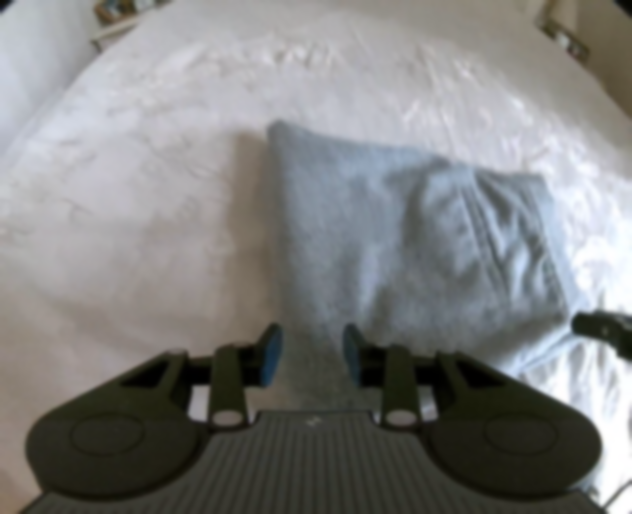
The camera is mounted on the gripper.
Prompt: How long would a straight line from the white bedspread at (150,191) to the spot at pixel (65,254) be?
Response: 4.8 inches

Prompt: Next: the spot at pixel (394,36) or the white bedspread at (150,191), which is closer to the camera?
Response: The white bedspread at (150,191)

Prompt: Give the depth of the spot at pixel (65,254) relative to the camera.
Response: 8.9 inches

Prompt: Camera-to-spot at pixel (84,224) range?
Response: 9.5 inches

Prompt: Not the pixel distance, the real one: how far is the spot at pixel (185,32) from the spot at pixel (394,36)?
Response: 19.3 inches

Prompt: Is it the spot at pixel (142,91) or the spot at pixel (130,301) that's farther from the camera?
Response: The spot at pixel (142,91)

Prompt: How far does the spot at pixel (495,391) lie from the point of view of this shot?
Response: 2.5 inches

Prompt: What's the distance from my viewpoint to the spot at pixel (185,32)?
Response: 18.9 inches

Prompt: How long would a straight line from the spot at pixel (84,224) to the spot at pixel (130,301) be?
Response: 5.1 inches

